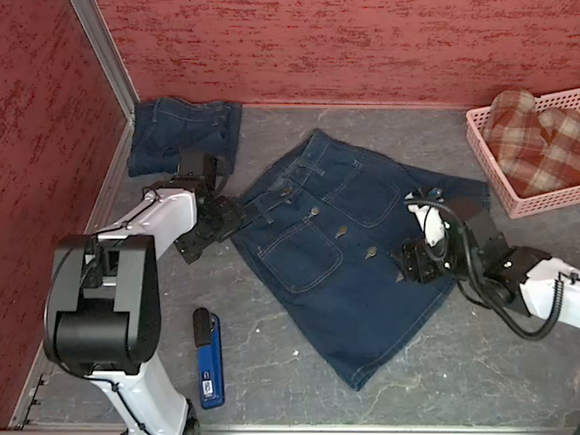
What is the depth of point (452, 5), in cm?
104.8
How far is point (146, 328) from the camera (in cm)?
49.6
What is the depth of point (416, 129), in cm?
120.6
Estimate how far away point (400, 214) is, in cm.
103.6
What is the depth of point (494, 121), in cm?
111.6
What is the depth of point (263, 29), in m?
1.10
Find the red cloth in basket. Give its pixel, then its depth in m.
(524, 142), 1.070 m
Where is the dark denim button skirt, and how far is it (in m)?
(157, 120), 1.135 m
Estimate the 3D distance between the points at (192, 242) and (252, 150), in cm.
32.5
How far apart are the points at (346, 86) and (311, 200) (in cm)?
32.4
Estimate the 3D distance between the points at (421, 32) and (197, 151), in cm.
56.4
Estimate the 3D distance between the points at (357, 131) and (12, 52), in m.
0.69
